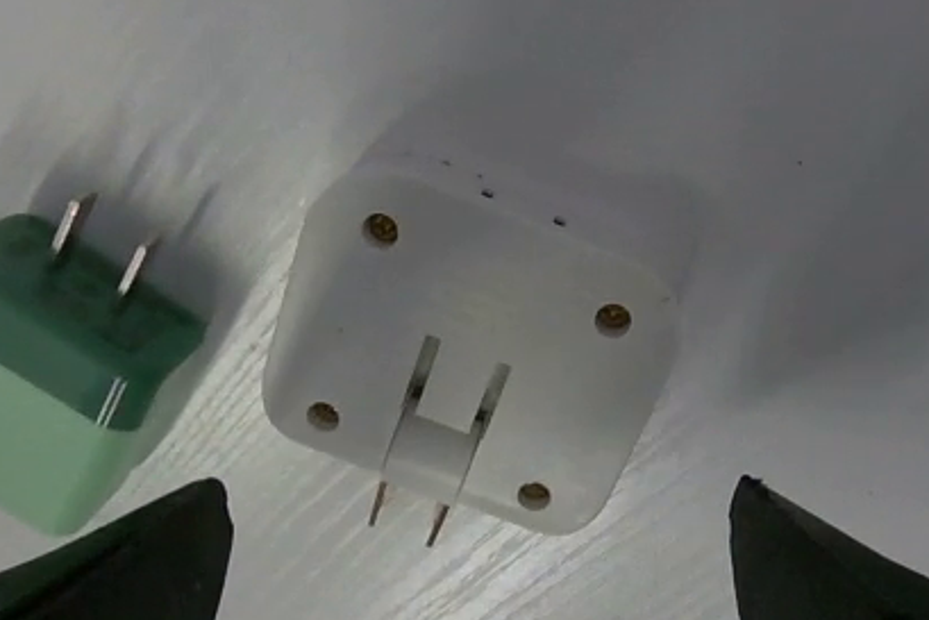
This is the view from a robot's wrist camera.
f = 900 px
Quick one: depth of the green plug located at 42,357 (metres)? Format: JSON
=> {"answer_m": 0.147}
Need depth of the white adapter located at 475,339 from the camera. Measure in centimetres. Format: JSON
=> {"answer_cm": 14.7}
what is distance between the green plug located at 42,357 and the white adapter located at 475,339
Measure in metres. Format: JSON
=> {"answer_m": 0.072}
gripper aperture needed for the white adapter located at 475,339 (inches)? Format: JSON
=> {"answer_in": 2.5}
